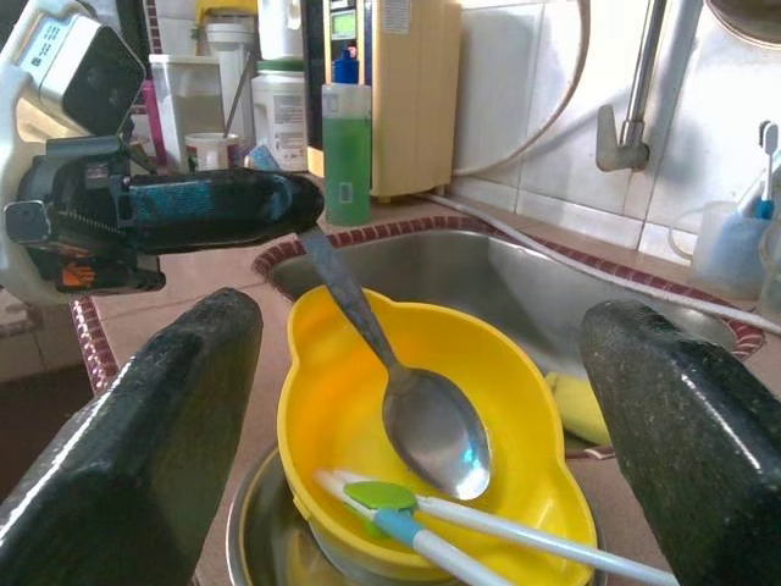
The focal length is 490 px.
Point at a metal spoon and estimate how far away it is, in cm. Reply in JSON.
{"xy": [435, 430], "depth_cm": 21.6}
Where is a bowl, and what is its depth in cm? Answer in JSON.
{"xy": [330, 418], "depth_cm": 21.9}
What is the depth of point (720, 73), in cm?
49.0
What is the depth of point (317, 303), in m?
0.224
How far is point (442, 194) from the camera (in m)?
0.796
